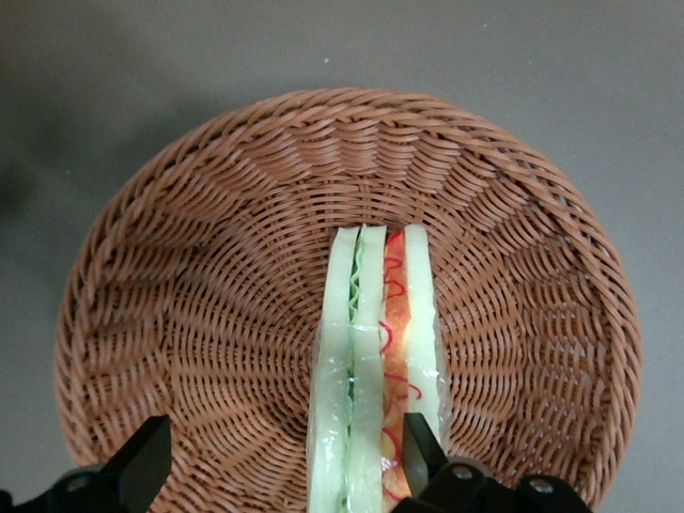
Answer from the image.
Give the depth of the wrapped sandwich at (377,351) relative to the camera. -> Looks like 0.171 metres.
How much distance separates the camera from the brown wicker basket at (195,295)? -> Estimated at 0.242 metres.
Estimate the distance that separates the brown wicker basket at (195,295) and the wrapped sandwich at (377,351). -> 0.125 metres
